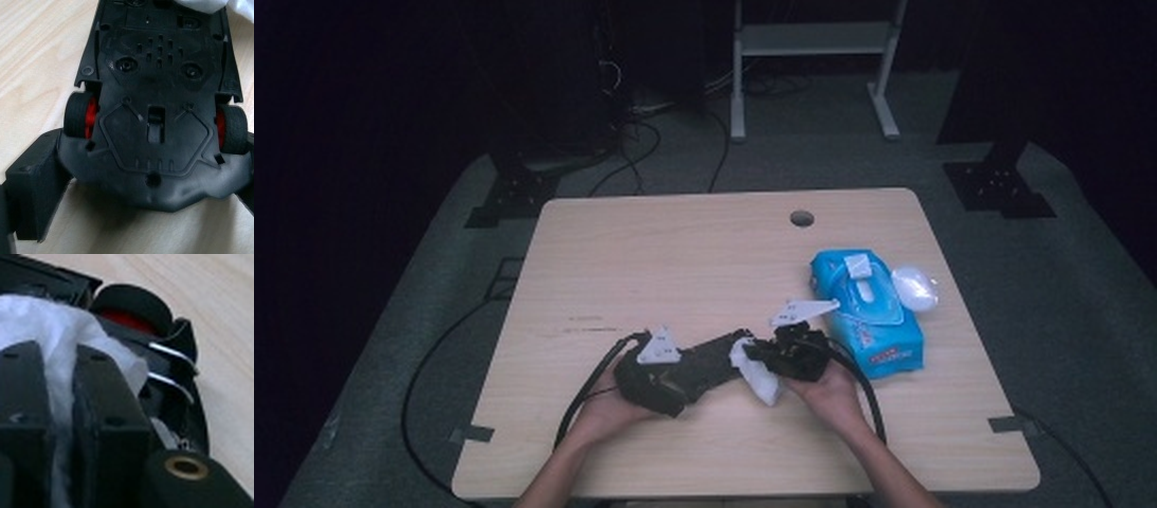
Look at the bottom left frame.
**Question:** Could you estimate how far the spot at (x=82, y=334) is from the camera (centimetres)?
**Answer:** Around 9.7 cm.

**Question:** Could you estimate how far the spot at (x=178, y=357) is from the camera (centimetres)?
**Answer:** Around 12.3 cm.

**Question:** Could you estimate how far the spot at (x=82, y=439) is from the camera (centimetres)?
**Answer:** Around 8.1 cm.

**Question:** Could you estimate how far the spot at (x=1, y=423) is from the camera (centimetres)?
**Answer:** Around 7.0 cm.

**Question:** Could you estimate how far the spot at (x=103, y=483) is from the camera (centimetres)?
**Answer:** Around 7.6 cm.

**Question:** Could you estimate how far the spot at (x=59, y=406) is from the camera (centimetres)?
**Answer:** Around 9.1 cm.

